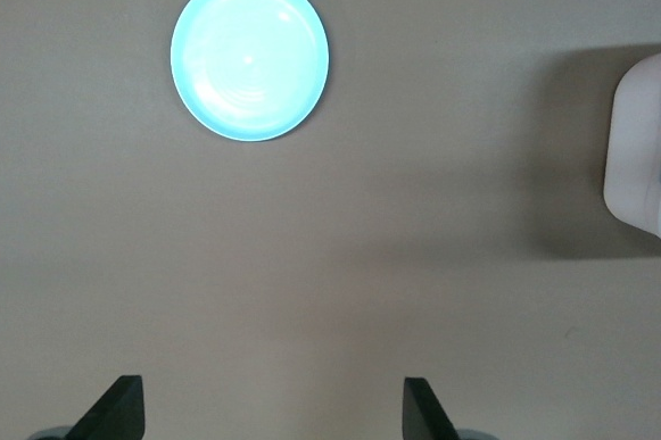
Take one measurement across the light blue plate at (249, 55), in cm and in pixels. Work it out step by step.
Real size ≈ 18.5 cm
Edge pixels: (171, 56), (328, 56)
Apparent size = 328 - 171 = 157 px
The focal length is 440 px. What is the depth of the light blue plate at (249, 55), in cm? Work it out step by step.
Distance from the camera = focal length * real size / apparent size = 440 * 18.5 / 157 = 51.8 cm
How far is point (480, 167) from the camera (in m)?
0.548
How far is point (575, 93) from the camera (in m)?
0.523
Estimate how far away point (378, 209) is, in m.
0.565
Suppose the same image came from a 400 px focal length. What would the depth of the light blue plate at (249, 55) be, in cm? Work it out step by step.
Distance from the camera = focal length * real size / apparent size = 400 * 18.5 / 157 = 47.1 cm
